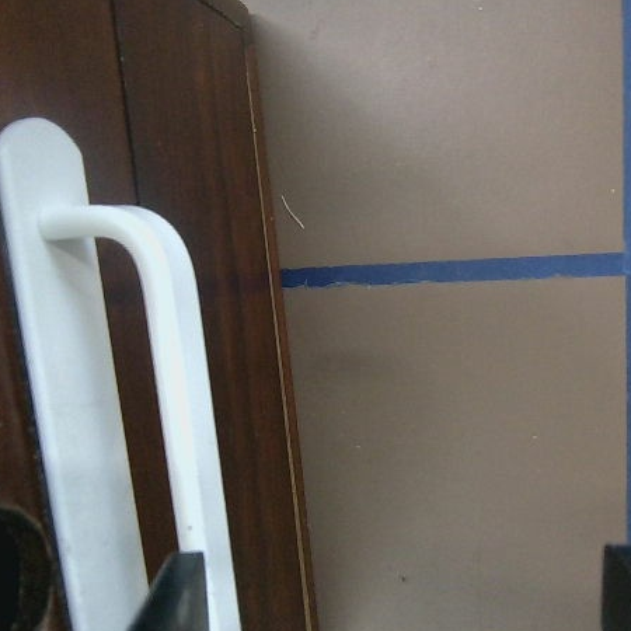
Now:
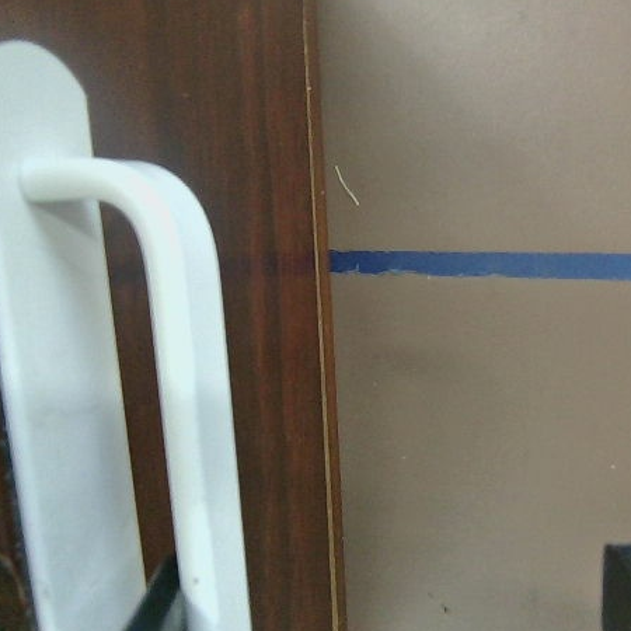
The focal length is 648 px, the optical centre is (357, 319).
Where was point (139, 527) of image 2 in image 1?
[137, 500]
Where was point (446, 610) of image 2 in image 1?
[403, 580]
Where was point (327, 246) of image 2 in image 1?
[278, 265]
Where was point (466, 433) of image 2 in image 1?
[409, 420]
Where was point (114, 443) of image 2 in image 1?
[115, 428]
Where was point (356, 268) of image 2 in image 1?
[305, 283]
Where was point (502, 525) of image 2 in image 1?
[446, 498]
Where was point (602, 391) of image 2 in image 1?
[519, 374]
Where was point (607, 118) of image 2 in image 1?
[506, 145]
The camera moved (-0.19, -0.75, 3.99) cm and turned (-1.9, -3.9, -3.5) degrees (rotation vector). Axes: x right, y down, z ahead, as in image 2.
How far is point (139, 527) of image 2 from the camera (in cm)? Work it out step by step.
Match in image 1: (137, 500)
Lens distortion: small
Without the rotation = (137, 500) rotated by (1.9, 3.9, 3.5) degrees = (177, 462)
Shift in y = 462 - 527 = -65 px
Pixels from centre = 462 - 319 = 143 px
Depth = (focal length * move down - pixels from centre * move ahead) / shift = (648 * (-0.75) - 143 * 3.99) / (-65) = (-486 - 570.57) / (-65) = -1056.57 / (-65) = 16.3 cm
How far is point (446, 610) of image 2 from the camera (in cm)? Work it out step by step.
Match in image 1: (403, 580)
Lens distortion: small
Without the rotation = (403, 580) rotated by (1.9, 3.9, 3.5) degrees = (431, 561)
Shift in y = 561 - 610 = -49 px
Pixels from centre = 561 - 319 = 242 px
Depth = (focal length * move down - pixels from centre * move ahead) / shift = (648 * (-0.75) - 242 * 3.99) / (-49) = (-486 - 965.58) / (-49) = -1451.58 / (-49) = 29.6 cm
